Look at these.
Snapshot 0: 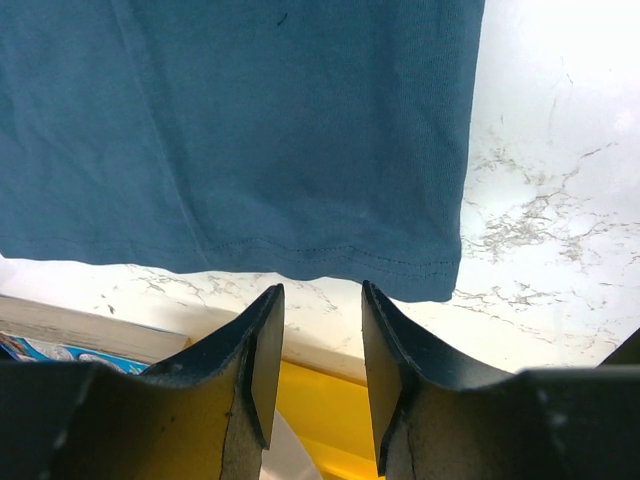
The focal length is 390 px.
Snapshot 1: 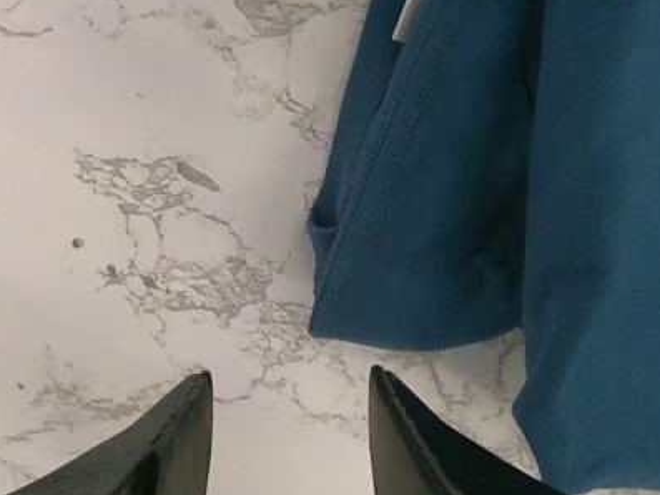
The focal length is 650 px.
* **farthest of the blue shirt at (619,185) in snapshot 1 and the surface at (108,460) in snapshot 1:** The blue shirt at (619,185) in snapshot 1.
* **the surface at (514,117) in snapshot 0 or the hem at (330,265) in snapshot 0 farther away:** The hem at (330,265) in snapshot 0.
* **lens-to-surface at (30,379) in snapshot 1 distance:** 0.286 m.
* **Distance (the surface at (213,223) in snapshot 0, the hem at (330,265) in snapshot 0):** 0.064 m.
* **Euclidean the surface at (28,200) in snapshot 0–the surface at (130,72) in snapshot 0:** 0.138 m.
